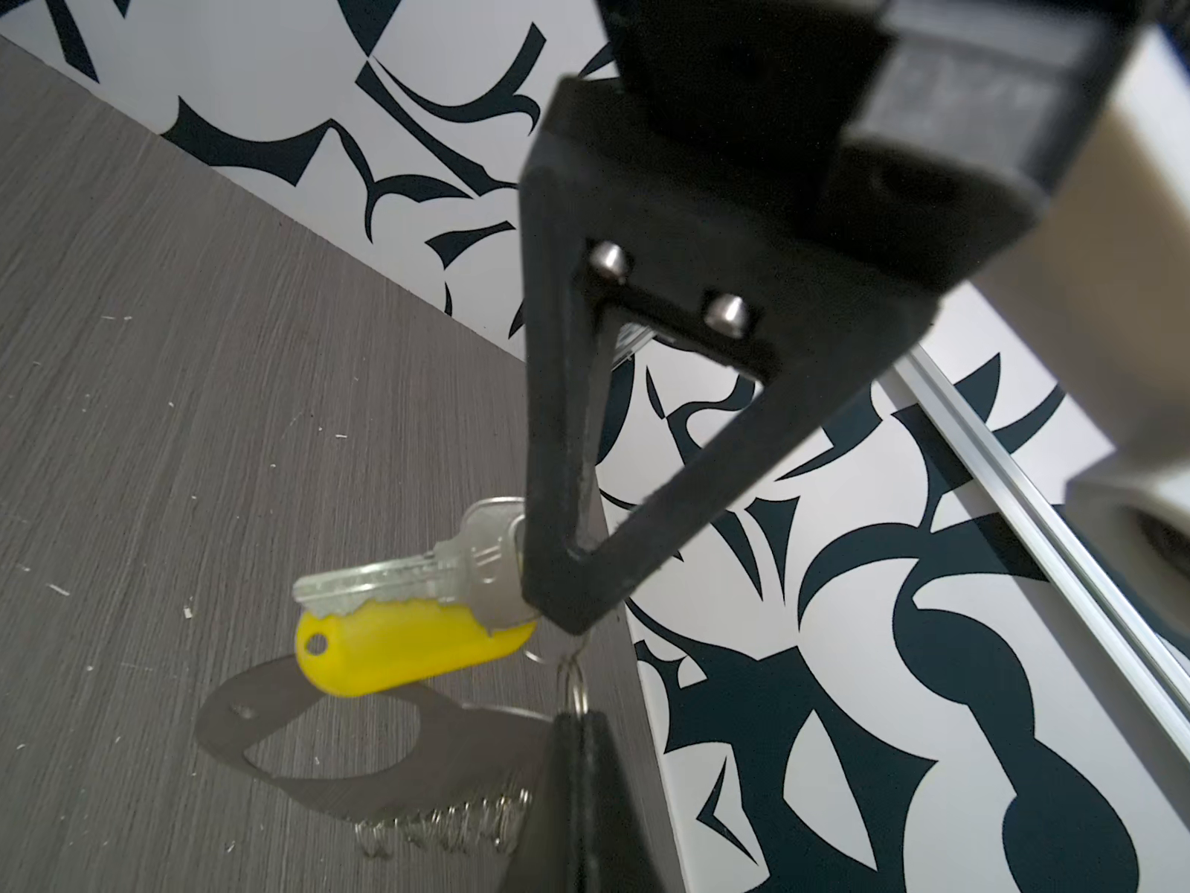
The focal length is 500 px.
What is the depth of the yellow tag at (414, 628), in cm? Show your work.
True span ≈ 1.6 cm
Opposite edges: (410, 599), (423, 678)
Span in the image = √((423 - 410)² + (678 - 599)²) = 80 px
Depth = focal length × true span / span in the image = 500 × 1.6 / 80 = 10.0 cm
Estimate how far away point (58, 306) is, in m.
0.329
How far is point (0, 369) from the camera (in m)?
0.291
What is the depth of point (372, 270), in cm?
59.1
